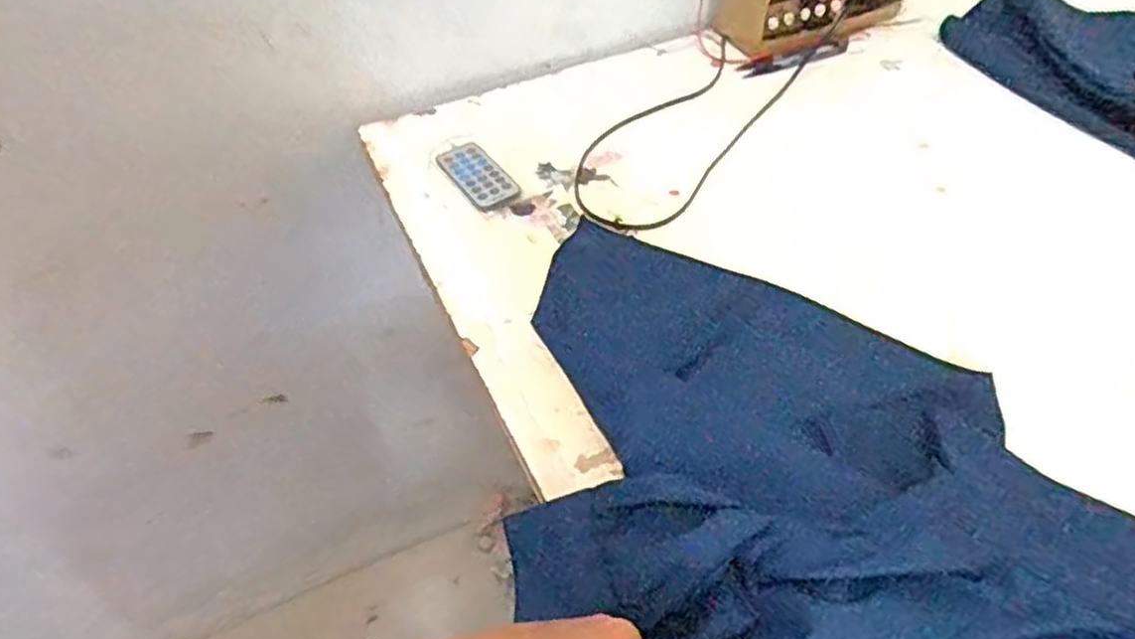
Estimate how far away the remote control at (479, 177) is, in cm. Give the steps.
Opposite edges: (451, 146), (506, 207)
Real span across the line of sight ≈ 7.0 cm
Span in pixels = sqrt((506 - 451)^2 + (207 - 146)^2) = 82 px
Focal length ≈ 740 px
Depth = focal length * real span / span in pixels = 740 * 7.0 / 82 = 63.2 cm
